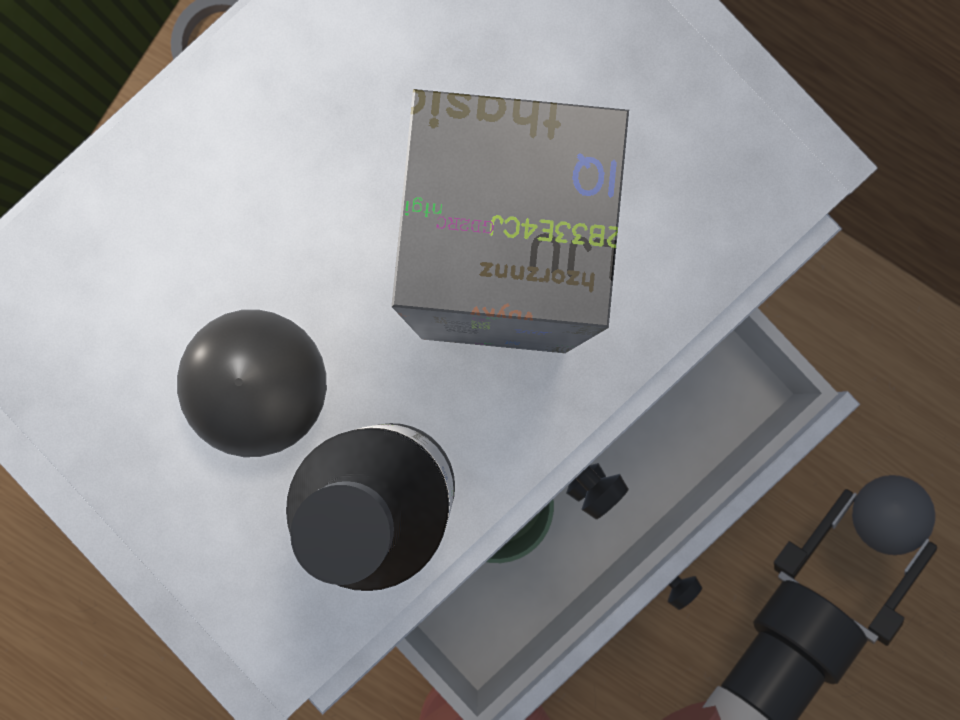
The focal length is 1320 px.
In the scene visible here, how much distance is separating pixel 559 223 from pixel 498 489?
237mm

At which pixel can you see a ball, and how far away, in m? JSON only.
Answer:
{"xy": [251, 383], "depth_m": 0.563}

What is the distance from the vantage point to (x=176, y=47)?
126.9cm

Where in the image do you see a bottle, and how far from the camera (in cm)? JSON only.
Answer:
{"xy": [370, 506], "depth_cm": 39.8}

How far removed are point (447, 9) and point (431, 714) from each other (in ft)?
2.42

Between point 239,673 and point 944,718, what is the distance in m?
0.88

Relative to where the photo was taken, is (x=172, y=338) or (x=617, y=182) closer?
(x=617, y=182)

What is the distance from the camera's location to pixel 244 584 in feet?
2.06

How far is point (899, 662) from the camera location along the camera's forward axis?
1.27m

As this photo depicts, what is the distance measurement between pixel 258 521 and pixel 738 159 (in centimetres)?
28.6

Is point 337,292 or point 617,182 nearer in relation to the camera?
point 617,182

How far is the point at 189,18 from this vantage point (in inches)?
49.99

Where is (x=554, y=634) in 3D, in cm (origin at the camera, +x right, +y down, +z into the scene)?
(5.3, 19.7, 94.8)

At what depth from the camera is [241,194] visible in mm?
633

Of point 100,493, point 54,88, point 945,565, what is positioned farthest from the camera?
point 54,88

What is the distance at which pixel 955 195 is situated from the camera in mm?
2151

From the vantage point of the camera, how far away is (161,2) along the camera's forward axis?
190.5cm

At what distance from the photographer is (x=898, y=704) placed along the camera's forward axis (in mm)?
1272

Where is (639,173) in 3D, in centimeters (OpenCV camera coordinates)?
(7.6, -8.9, 63.3)
